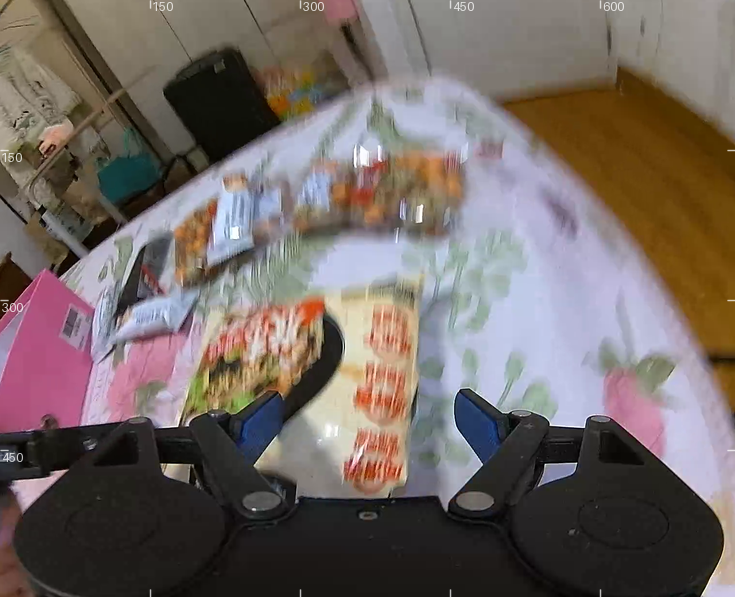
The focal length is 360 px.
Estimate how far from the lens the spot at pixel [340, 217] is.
Around 27cm.

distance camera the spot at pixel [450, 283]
23cm, roughly.

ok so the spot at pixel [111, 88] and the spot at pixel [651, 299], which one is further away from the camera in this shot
The farther one is the spot at pixel [111, 88].

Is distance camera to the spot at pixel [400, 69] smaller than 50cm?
no

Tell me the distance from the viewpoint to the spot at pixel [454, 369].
It's 19cm away.

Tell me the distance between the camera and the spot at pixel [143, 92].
Roughly 129cm from the viewpoint.

